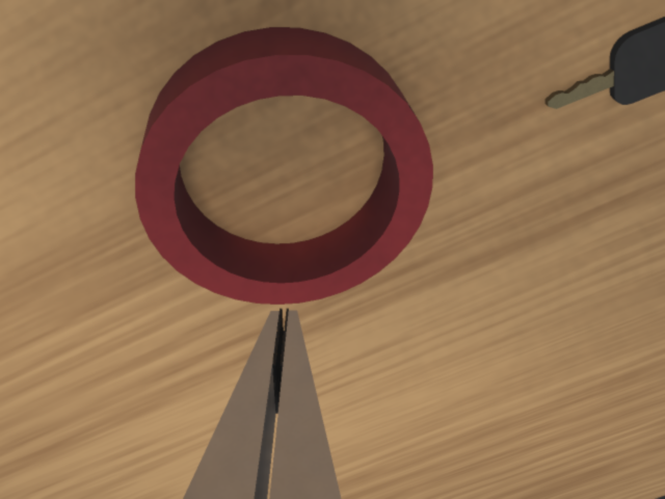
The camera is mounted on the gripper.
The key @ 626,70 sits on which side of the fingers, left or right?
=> Right
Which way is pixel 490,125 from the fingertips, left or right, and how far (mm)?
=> Right by 74 millimeters
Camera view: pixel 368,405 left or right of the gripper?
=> Right
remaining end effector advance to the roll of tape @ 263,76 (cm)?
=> Roughly 4.2 centimeters
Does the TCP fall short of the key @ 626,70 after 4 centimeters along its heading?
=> Yes
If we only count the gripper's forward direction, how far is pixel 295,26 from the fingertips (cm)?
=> Roughly 6.5 centimeters
